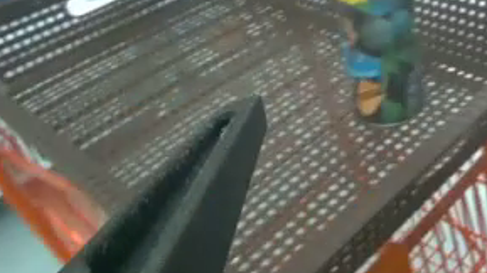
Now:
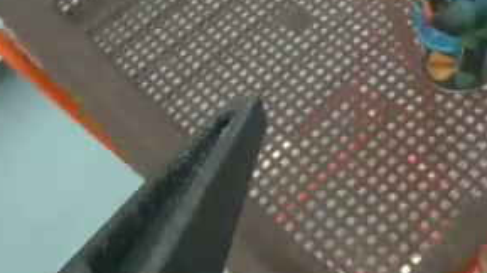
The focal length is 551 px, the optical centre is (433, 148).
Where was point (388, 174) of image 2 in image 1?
[323, 203]
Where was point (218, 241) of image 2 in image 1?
on the gripper
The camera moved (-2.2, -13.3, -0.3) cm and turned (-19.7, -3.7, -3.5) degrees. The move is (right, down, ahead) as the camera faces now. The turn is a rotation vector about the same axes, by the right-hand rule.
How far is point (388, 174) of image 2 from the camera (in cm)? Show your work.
Match in image 1: (323, 203)
Lens distortion: small
Corrected for the turn = (323, 203) rotated by (19.7, 3.7, 3.5) degrees = (360, 5)
Disparity in y = 5 - 174 = -169 px
Pixels from centre = 5 - 148 = -143 px
Depth = (focal length · move down - pixels from centre · move ahead) / disparity = (551 · (-13.3) - (-143) · (-0.3)) / (-169) = (-7328.3 - 42.9) / (-169) = -7371.2 / (-169) = 43.6 cm
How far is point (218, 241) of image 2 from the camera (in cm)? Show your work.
Match in image 1: it moves with the camera, so can't triangulate
Depth by eye ≈ 10.2 cm
